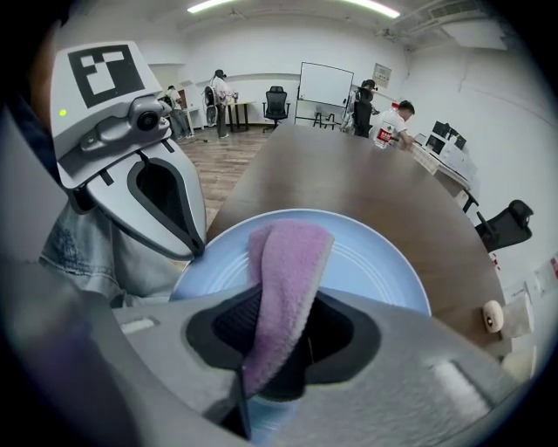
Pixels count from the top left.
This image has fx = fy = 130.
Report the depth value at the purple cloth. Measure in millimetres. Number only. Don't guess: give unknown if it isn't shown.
96
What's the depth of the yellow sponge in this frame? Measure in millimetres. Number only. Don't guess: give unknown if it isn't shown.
unknown
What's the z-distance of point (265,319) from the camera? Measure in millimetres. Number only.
88
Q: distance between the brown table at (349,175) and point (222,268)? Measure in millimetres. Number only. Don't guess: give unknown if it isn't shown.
330
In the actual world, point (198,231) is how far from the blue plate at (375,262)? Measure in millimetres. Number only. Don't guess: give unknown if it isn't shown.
191
